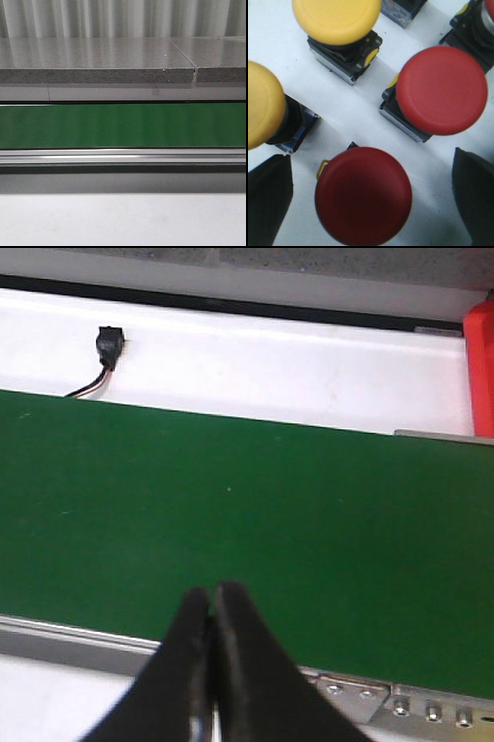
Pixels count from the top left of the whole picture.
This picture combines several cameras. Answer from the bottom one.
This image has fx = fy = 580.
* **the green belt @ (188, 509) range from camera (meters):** 0.330
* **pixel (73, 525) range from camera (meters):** 0.323
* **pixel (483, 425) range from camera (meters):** 0.413
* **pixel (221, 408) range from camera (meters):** 0.460
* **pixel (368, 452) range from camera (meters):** 0.351
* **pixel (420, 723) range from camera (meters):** 0.331
